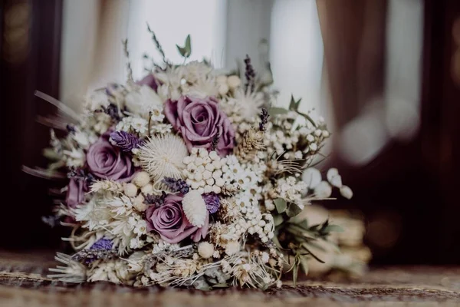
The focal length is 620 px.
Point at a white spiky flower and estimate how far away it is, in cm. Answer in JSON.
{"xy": [163, 156], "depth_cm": 48.6}
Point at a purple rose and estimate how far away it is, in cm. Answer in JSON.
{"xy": [201, 123], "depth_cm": 48.8}
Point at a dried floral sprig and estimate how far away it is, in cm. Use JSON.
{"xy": [96, 252], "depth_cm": 48.3}
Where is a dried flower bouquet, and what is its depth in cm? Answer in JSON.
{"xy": [188, 181], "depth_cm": 48.1}
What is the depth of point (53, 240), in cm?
69.7
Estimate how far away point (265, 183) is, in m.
0.52
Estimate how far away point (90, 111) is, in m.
0.54
